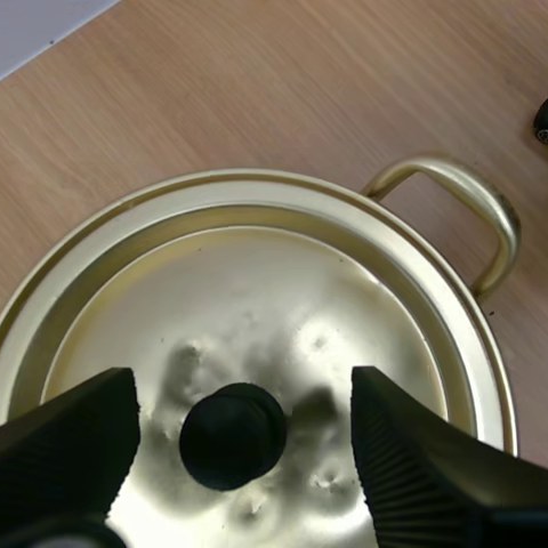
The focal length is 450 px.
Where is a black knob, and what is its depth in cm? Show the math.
Position in the image: (232, 434)
Endpoints: (210, 395), (255, 479)
Apparent size = sqrt((255 - 210)**2 + (479 - 395)**2) = 95 px
Real size ~ 2.5 cm
Depth = focal length * real size / apparent size = 450 * 2.5 / 95 = 11.8 cm
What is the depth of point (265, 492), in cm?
14.1
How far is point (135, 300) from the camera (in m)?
0.157
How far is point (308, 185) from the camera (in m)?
0.158
